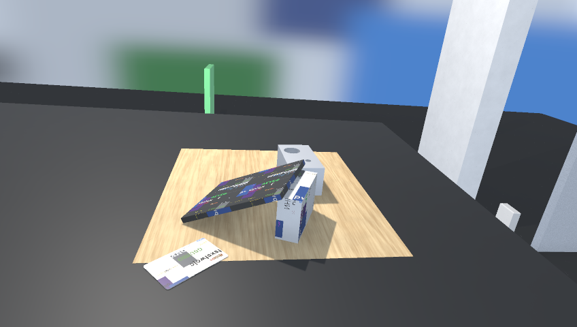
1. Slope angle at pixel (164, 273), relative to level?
~0°
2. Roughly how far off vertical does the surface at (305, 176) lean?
~90°
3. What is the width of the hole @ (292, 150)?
~3.1 centimeters
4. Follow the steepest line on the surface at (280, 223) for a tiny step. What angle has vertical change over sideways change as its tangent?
~90°
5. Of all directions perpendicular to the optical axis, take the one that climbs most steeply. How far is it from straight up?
~22°
